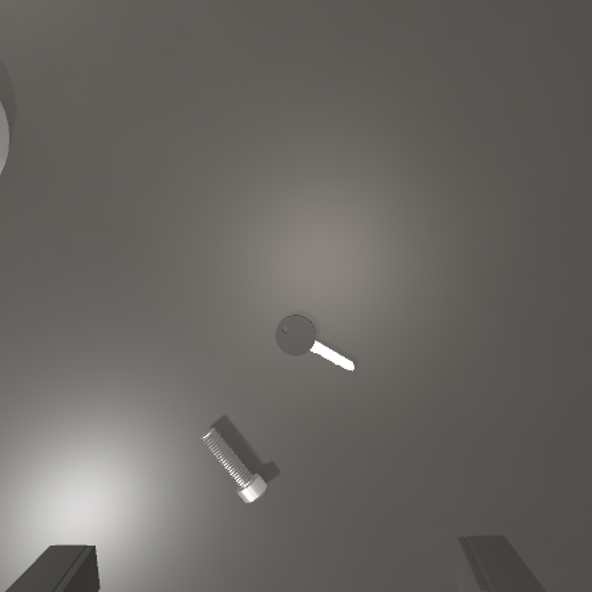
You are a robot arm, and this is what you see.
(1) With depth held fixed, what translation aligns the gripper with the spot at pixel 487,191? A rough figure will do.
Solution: 4 inches to the right, 4 inches up.
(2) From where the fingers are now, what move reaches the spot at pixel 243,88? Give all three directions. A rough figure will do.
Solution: 1 inch to the left, 6 inches up, 11 inches forward.
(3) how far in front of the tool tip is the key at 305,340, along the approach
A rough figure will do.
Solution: 11 inches.
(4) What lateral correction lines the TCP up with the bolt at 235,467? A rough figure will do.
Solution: 2 inches to the left.
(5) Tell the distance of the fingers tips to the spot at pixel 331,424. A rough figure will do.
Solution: 11 inches.
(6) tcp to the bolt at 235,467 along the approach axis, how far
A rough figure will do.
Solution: 11 inches.
